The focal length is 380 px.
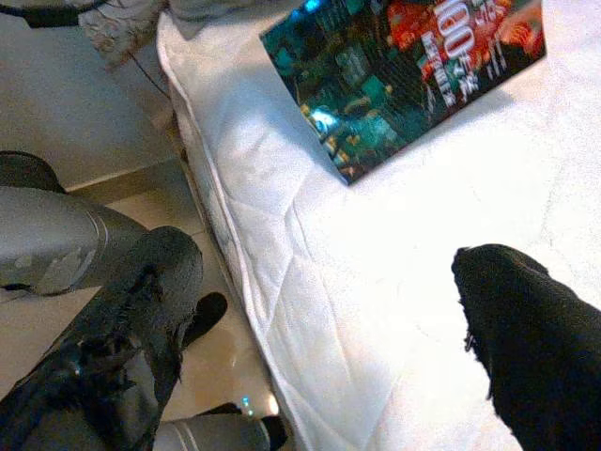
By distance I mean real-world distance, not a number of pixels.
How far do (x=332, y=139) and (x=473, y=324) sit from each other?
24.2 centimetres

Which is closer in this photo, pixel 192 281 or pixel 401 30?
pixel 192 281

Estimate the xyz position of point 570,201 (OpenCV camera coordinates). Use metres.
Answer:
(0.224, -0.020, 0.318)

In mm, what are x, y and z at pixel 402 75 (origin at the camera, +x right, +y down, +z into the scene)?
(82, -120, 306)

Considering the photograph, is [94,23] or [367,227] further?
[94,23]

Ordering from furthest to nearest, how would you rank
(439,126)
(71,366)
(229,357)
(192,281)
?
(229,357) → (439,126) → (192,281) → (71,366)

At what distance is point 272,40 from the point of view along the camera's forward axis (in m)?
0.281

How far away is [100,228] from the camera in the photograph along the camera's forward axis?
0.377 metres

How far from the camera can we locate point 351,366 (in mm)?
275

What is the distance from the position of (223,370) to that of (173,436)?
1.752ft

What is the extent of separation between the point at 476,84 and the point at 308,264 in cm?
20.8

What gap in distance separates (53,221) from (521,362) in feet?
1.189

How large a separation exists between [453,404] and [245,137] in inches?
10.88

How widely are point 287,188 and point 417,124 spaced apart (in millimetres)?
124

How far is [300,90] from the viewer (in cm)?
29.9

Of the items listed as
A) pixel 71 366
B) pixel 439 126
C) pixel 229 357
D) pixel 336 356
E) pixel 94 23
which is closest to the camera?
pixel 71 366

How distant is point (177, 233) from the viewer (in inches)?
3.94

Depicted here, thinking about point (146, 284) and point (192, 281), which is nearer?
point (146, 284)

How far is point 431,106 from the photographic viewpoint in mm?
323

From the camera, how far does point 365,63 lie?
298 millimetres

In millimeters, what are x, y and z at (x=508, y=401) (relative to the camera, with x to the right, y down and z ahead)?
(43, 36, 79)

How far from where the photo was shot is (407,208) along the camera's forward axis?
31.4cm

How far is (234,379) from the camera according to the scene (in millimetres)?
822
